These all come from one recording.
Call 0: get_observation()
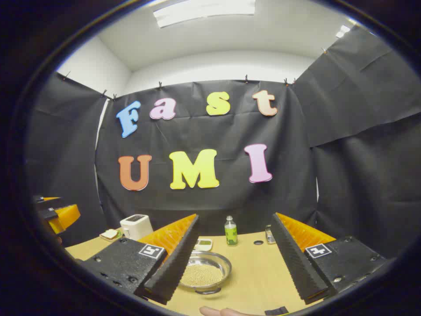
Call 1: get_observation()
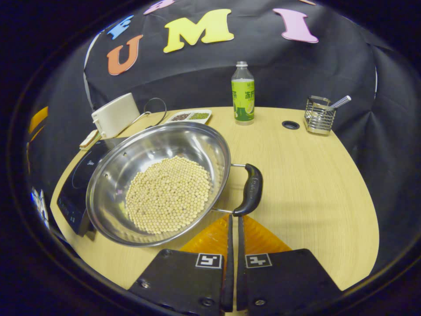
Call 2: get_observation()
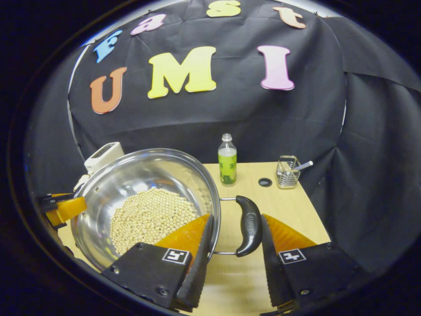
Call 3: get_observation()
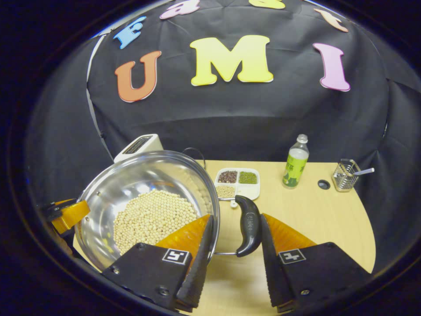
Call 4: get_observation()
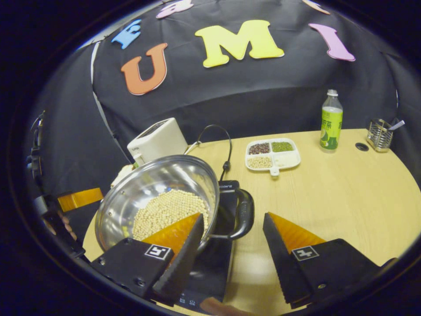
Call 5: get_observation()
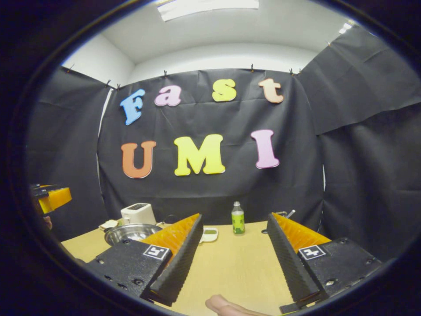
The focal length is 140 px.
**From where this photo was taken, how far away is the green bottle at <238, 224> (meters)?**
0.602

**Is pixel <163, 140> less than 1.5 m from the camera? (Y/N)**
Y

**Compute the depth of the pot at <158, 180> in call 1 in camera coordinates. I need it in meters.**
0.264

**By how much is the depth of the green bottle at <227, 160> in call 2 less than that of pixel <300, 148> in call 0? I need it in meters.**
0.493

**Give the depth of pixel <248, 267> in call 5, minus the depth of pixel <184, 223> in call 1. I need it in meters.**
0.146

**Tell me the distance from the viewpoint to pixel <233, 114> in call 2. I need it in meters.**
0.650

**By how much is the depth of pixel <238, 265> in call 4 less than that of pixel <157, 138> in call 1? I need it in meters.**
0.146

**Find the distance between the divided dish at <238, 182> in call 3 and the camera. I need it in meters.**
0.476

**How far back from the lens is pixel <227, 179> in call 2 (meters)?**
0.498

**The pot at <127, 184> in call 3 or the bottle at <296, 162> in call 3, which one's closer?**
pot

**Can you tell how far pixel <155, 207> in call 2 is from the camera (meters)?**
0.234

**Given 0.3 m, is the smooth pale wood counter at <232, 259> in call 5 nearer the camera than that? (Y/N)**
N

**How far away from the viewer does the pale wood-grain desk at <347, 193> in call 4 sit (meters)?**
0.190

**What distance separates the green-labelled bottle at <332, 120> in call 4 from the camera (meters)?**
0.256

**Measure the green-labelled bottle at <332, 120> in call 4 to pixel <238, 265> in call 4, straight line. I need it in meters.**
0.435

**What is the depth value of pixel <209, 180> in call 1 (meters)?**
0.244

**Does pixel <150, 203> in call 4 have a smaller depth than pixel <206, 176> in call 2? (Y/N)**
N

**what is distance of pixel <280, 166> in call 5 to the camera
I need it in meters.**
0.902

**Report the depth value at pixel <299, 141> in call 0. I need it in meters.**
0.959

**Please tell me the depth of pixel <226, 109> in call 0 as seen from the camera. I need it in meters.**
1.121

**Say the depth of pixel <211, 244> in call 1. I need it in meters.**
0.089

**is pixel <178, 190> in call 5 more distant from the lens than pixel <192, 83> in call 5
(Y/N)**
N

